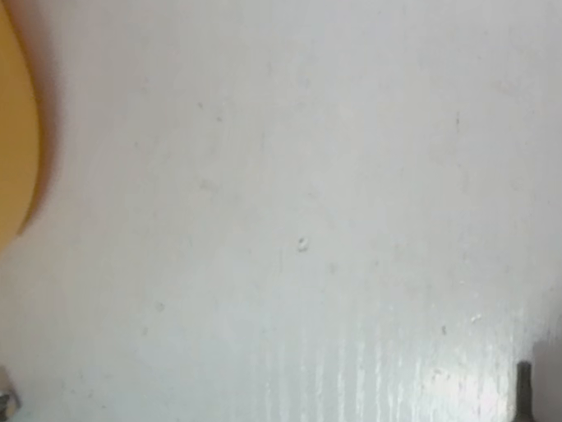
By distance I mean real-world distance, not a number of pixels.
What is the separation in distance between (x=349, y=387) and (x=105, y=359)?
0.242 feet

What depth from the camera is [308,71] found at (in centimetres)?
11.8

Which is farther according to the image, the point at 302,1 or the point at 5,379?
the point at 5,379

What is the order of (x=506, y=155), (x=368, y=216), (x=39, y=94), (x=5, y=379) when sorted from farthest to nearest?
(x=5, y=379) → (x=39, y=94) → (x=368, y=216) → (x=506, y=155)

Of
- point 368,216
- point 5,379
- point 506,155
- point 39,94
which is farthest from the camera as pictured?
point 5,379

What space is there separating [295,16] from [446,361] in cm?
7.2

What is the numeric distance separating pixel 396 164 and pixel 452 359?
37 millimetres

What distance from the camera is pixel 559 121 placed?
0.281ft

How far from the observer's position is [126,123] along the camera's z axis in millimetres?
155

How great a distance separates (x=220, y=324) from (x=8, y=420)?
0.084 metres

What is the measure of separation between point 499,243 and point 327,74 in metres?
0.047

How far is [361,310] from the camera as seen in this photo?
12.0 cm

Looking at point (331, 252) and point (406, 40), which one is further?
point (331, 252)

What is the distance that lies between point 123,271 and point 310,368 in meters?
0.057

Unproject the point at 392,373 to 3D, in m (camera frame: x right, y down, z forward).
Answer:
(0.023, 0.031, 0.118)

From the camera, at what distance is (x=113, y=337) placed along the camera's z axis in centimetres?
17.1

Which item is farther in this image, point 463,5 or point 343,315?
point 343,315

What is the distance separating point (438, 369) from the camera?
0.363ft

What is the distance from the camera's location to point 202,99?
138 millimetres

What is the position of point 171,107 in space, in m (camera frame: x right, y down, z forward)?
(-0.023, -0.023, 0.145)

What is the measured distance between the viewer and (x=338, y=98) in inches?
4.51

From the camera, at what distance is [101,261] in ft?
0.554

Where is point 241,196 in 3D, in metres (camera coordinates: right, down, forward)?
(-0.007, -0.003, 0.136)
